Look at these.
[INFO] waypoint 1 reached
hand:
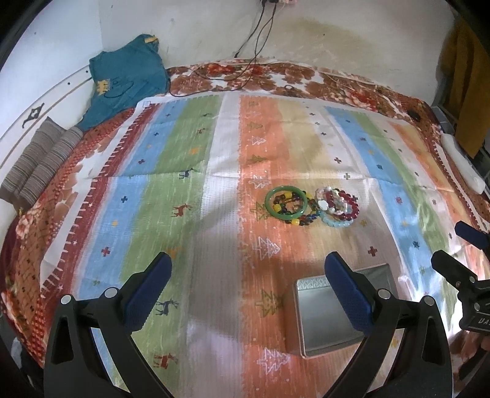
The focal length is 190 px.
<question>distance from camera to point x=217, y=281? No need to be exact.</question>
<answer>24 cm</answer>
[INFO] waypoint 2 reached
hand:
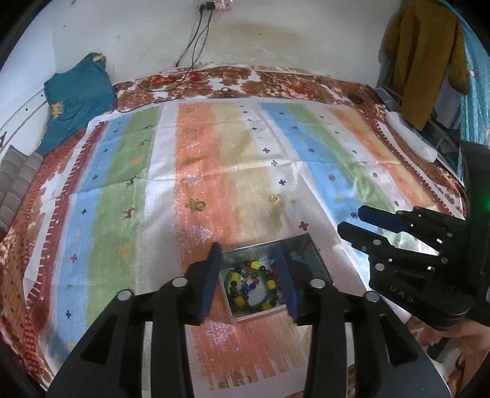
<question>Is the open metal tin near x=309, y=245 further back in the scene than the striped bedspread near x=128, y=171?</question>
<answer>no</answer>
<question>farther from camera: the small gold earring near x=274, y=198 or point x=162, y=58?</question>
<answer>point x=162, y=58</answer>
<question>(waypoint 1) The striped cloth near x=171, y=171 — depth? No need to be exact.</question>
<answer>36 cm</answer>
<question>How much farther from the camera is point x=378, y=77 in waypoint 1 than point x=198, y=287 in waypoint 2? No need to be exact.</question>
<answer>62 cm</answer>
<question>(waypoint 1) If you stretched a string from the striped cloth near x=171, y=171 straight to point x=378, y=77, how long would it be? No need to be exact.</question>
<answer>117 cm</answer>
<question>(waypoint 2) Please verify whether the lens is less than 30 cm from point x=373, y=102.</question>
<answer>no</answer>
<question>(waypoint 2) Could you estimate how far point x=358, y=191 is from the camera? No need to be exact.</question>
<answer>43 cm</answer>
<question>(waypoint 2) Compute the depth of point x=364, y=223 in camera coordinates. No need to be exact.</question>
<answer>36 cm</answer>
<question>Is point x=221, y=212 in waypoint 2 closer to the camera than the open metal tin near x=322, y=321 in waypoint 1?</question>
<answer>no</answer>
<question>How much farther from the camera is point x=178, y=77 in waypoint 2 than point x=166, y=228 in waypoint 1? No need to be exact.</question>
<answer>47 cm</answer>
